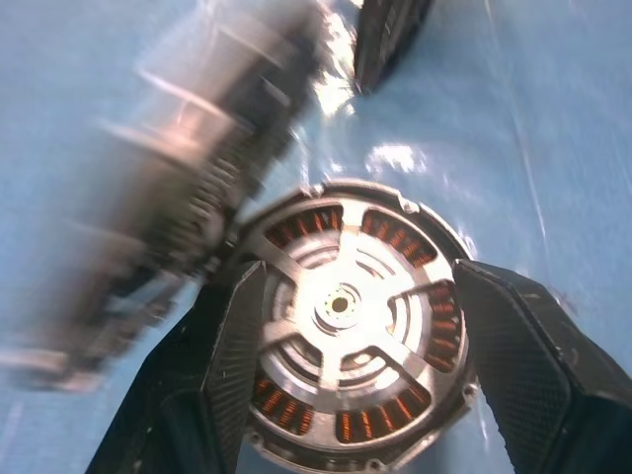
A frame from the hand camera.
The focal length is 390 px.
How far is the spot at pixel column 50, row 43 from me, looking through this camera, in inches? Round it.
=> about 9 inches
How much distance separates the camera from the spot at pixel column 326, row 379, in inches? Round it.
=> about 4 inches
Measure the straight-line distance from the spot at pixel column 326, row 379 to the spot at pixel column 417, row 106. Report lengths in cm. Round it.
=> about 15 centimeters
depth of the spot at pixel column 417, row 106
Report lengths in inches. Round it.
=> about 8 inches
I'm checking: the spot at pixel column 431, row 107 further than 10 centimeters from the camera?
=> yes
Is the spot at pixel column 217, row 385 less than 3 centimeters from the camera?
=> no
